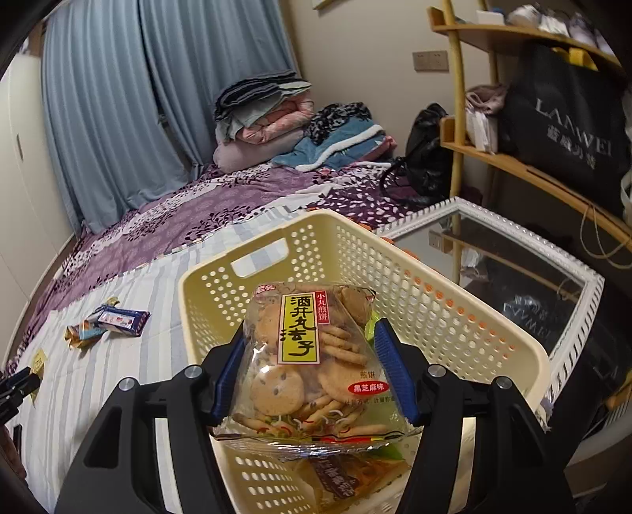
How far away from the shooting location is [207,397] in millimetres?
63

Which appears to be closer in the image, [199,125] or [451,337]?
[451,337]

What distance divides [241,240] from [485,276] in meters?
0.493

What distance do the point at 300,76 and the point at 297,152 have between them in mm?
761

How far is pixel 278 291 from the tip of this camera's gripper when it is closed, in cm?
3.2

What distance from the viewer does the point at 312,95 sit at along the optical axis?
4.637 ft

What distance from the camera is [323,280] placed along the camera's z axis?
33.2 centimetres

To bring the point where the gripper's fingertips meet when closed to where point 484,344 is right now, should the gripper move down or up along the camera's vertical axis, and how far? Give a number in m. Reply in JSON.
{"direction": "down", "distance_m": 0.025}

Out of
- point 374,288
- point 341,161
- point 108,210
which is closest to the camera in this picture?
point 374,288

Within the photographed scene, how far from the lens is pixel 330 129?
1081mm

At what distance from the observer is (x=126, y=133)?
1.011 m

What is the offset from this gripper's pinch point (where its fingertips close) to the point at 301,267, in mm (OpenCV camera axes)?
(-18, -28, 176)

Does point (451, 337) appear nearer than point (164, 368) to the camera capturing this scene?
Yes

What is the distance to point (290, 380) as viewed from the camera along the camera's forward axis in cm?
7.5

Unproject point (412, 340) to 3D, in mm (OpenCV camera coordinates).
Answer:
(99, 81, 225)

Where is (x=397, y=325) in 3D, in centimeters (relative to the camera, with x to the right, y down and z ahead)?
(8.7, 6.9, 24.2)

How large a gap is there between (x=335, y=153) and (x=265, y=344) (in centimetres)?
109.9

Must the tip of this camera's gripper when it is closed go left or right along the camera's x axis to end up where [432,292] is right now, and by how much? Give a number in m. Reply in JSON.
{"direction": "right", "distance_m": 0.092}

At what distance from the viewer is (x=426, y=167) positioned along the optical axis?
2.163 ft

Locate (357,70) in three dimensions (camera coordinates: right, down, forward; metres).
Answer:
(0.218, -0.983, 0.965)

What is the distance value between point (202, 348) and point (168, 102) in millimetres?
1560

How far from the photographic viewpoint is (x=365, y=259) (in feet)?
0.814

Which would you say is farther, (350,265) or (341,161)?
(341,161)

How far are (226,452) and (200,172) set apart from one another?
1599 mm

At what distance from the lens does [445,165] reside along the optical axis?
2.039 ft

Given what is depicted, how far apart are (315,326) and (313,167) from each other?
106.3 cm

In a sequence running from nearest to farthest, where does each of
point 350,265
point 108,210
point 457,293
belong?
point 457,293 < point 350,265 < point 108,210
